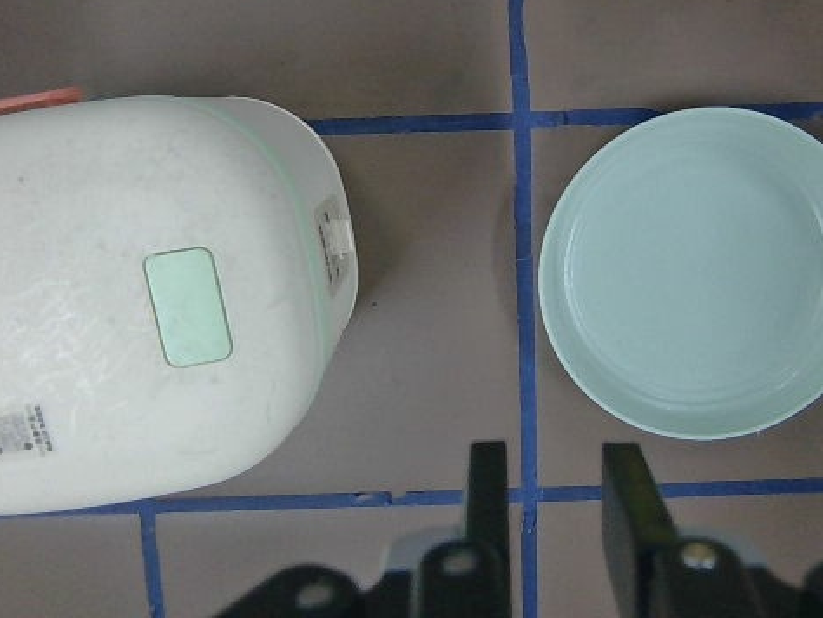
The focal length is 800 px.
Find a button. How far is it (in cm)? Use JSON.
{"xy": [186, 306], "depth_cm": 30.5}
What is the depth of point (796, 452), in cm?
51.6
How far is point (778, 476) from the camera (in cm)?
51.9
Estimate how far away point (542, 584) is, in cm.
52.8
